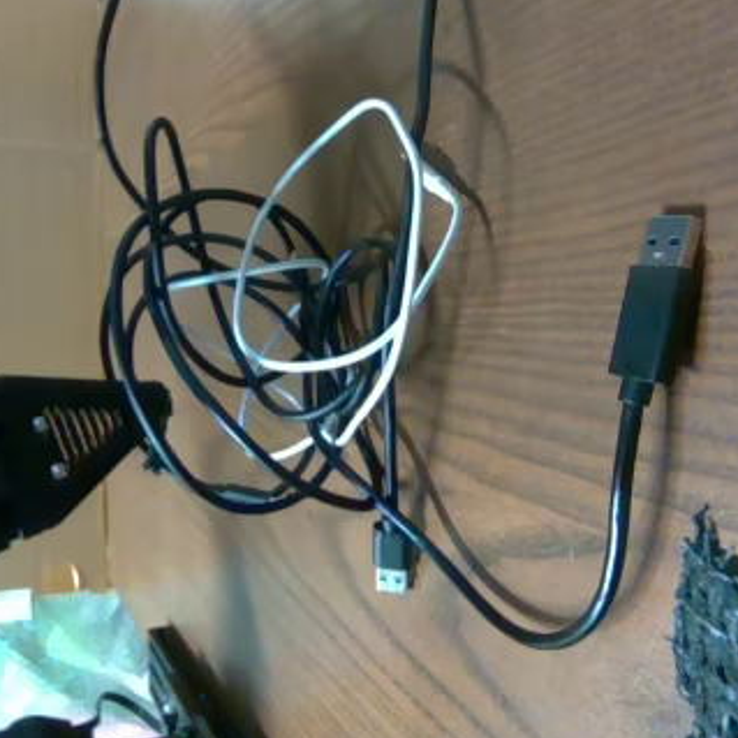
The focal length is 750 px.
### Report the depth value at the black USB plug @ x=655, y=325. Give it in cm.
17.0 cm

